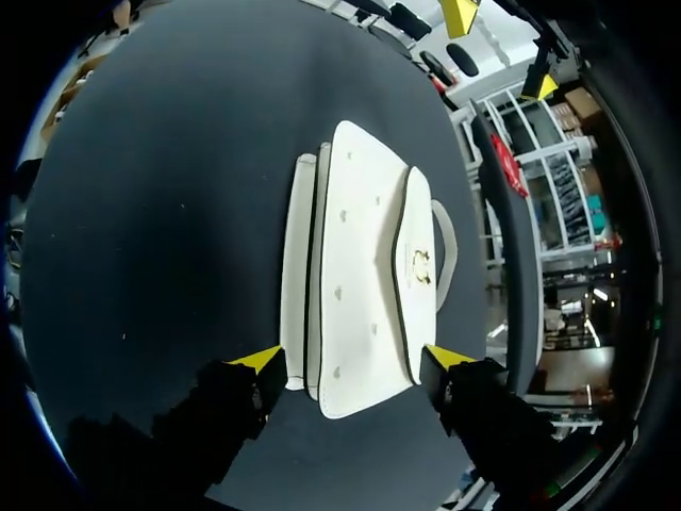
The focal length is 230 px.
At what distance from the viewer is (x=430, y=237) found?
196 millimetres

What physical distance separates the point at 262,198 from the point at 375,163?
0.092m

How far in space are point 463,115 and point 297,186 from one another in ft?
3.986

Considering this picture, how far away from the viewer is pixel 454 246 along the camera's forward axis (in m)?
0.305

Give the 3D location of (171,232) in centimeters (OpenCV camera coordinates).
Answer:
(-12.5, -2.2, 11.7)

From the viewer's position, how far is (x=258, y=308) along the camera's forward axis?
0.496 feet

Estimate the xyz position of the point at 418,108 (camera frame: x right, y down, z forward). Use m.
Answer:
(0.132, -0.316, 0.361)

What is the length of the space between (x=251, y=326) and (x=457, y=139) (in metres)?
0.578

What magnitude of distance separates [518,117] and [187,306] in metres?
4.319

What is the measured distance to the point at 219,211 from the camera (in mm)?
141

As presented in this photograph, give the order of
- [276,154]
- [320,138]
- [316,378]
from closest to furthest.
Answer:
[316,378], [276,154], [320,138]

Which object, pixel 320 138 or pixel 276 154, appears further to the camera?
pixel 320 138

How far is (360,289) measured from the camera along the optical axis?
13.5cm

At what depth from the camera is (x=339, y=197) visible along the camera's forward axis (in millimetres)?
134

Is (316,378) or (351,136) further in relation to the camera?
(351,136)

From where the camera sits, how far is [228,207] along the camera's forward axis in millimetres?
145

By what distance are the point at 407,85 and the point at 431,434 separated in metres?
0.653

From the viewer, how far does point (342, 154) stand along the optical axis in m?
0.139

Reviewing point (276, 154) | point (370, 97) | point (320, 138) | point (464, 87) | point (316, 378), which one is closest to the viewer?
point (316, 378)

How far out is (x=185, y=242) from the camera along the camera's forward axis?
124 mm

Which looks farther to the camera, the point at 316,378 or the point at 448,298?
the point at 448,298

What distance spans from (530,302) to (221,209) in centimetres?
121.4

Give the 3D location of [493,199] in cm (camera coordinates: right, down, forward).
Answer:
(65.6, -30.4, 87.9)
